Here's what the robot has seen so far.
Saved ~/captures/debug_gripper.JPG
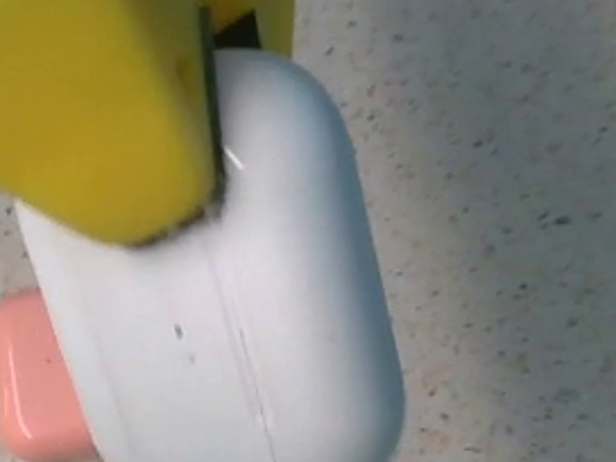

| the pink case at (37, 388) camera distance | 27.2 cm |
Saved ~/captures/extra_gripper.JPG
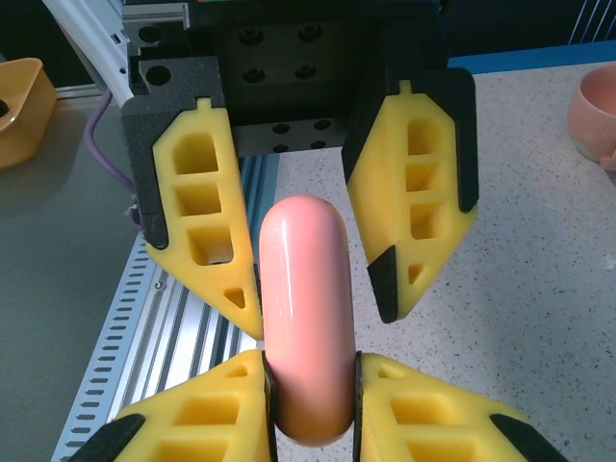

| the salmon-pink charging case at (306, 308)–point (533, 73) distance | 66.7 cm |
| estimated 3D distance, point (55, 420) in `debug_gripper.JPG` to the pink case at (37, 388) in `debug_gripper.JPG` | 1.2 cm |
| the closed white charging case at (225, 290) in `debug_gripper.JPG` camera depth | 10.2 cm |
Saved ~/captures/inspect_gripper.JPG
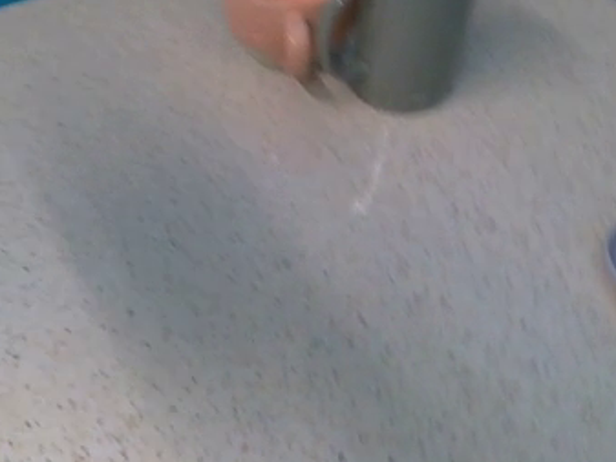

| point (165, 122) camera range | 55.2 cm |
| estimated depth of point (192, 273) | 45.8 cm |
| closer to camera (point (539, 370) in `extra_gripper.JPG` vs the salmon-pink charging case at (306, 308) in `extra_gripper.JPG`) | the salmon-pink charging case at (306, 308) in `extra_gripper.JPG` |
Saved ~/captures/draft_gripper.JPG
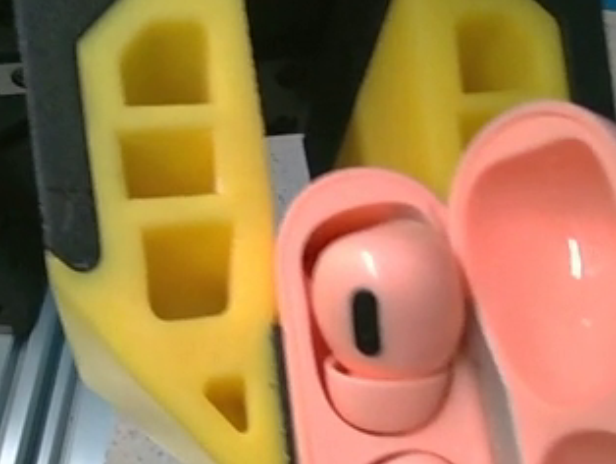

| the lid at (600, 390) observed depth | 6.8 cm |
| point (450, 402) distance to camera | 8.0 cm |
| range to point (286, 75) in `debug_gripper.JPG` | 10.1 cm |
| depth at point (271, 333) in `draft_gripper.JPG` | 8.3 cm |
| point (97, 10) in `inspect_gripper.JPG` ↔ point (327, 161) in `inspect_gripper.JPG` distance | 28.3 cm |
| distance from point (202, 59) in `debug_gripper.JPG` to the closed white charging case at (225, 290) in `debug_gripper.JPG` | 2.6 cm |
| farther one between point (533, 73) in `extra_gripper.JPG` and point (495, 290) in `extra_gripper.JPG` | point (533, 73) in `extra_gripper.JPG` |
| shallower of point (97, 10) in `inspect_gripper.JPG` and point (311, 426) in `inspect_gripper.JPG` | point (311, 426) in `inspect_gripper.JPG` |
